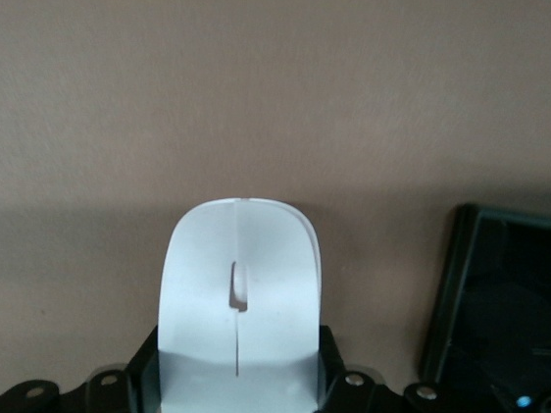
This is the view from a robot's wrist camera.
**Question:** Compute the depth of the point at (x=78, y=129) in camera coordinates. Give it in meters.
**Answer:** From where the picture was taken, the point at (x=78, y=129) is about 0.151 m away.

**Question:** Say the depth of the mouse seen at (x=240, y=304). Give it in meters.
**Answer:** The mouse seen at (x=240, y=304) sits 0.130 m from the camera.

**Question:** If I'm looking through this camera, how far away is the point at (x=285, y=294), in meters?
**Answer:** The point at (x=285, y=294) is at a depth of 0.130 m.

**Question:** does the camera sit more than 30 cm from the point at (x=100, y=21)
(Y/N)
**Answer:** N.

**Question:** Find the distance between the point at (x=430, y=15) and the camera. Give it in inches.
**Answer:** Looking through the camera, the point at (x=430, y=15) is about 5.9 in away.

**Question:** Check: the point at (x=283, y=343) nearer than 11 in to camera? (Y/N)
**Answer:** Y.

